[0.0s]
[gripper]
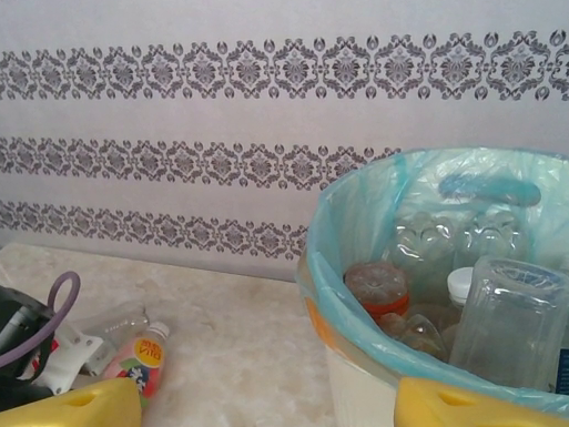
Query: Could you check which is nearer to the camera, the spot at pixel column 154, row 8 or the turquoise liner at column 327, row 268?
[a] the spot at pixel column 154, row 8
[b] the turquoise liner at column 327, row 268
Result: [b]
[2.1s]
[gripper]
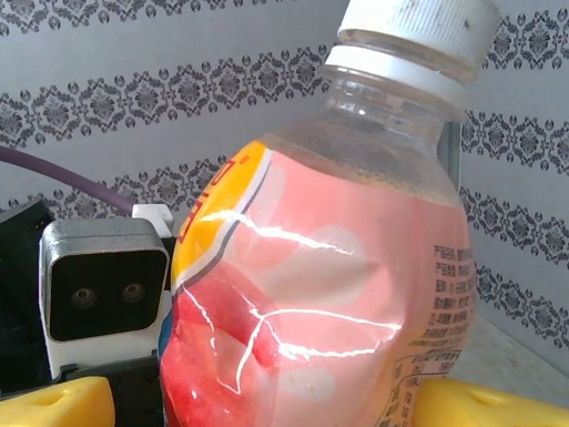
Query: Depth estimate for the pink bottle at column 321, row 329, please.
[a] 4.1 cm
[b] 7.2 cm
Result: [b]
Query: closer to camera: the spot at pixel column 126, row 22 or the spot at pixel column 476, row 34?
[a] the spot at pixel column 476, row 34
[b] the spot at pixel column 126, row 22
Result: [a]
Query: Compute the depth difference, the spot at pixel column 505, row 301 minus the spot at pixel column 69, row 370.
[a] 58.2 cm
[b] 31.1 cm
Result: [a]
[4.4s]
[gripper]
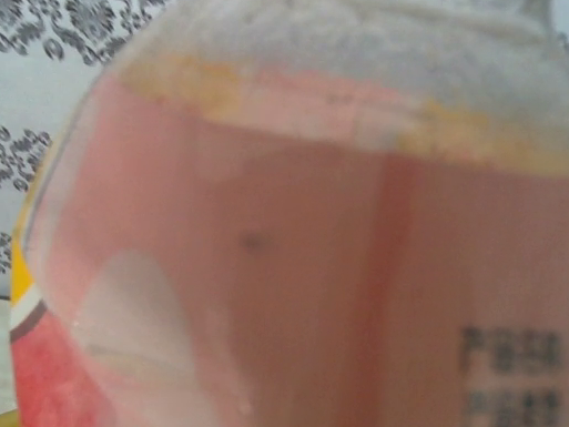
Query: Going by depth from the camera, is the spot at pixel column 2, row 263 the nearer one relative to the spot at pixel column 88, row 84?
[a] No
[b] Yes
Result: [a]
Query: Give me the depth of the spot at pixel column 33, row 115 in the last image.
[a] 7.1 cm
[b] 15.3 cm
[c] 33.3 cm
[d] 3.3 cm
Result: [c]
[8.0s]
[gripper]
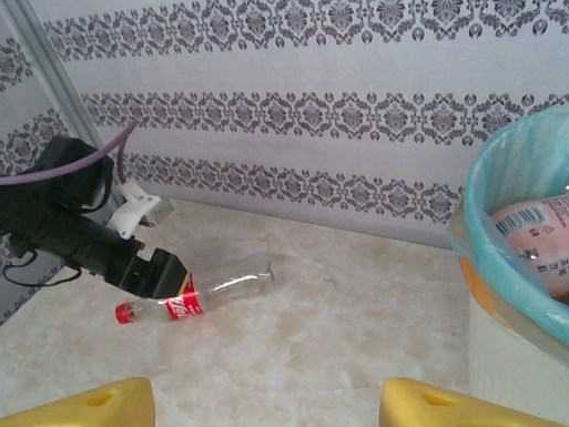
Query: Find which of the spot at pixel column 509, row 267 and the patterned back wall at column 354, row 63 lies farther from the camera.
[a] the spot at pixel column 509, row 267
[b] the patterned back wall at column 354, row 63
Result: [b]
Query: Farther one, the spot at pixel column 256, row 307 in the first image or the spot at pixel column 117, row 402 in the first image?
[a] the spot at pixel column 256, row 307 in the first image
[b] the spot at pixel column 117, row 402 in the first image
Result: [a]
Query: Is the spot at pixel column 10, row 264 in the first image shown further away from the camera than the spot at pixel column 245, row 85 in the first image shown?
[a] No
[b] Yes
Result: [b]
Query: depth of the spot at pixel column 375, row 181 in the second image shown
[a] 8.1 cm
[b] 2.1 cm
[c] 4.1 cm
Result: [a]
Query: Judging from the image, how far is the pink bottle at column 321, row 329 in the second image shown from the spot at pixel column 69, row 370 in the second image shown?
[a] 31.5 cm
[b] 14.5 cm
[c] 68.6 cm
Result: [b]
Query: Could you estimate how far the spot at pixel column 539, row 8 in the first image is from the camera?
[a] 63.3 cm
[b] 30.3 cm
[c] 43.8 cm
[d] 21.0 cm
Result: [c]
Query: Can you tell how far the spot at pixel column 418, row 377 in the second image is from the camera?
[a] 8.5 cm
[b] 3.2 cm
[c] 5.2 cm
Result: [a]
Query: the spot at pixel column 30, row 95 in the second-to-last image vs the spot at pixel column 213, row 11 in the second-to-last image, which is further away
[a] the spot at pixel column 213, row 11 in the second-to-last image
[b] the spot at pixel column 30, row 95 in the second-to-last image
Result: [b]
